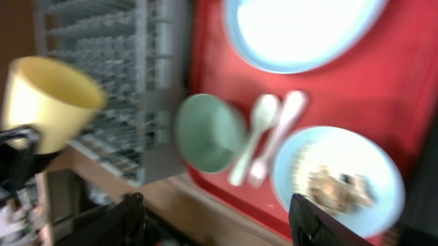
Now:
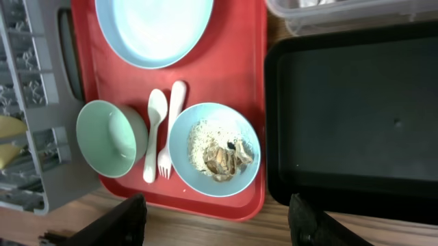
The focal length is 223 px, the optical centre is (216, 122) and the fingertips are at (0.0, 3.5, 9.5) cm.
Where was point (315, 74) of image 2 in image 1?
out of view
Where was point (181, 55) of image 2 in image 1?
[310, 65]
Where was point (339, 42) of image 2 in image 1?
out of view
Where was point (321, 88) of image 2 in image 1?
out of view
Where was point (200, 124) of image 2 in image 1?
[312, 144]
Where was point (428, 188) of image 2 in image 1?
out of view
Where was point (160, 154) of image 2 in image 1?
[255, 162]
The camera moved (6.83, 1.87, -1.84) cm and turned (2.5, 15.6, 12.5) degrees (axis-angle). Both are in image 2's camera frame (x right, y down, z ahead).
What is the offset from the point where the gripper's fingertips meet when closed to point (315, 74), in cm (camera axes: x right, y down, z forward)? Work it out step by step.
Same point in image 1: out of view, so can't triangulate
Estimated depth: about 25.2 cm
Right of the camera = (x - centre x) * depth / focal length = (315 - 216) * 25.2 / 223 = 11.2 cm
Down from the camera = (y - centre y) * depth / focal length = (74 - 122) * 25.2 / 223 = -5.4 cm
Offset = (right, down, depth) - fingertips = (11.2, -5.4, 25.2) - (0.0, 3.5, 9.5) = (11.2, -8.9, 15.7) cm
Between the fingers? no
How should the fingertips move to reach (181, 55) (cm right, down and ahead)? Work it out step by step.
Same point in image 1: (310, 65)
Lens distortion: small
Without the rotation = (310, 65) rotated by (-2.5, -15.6, -12.5) degrees = (232, 67)
Shift in x = 232 - 181 = 51 px
Pixels from centre = 232 - 216 = 16 px
Depth = (focal length * move right - pixels from centre * move ahead) / shift = (223 * 6.83 - 16 * (-1.84)) / 51 = (1523.09 - (-29.44)) / 51 = 1552.53 / 51 = 30.4 cm
Right of the camera = (x - centre x) * depth / focal length = (181 - 216) * 30.4 / 223 = -4.8 cm
Down from the camera = (y - centre y) * depth / focal length = (55 - 122) * 30.4 / 223 = -9.1 cm
Offset = (right, down, depth) - fingertips = (-4.8, -9.1, 30.4) - (0.0, 3.5, 9.5) = (-4.8, -12.6, 20.9) cm
Between the fingers? no
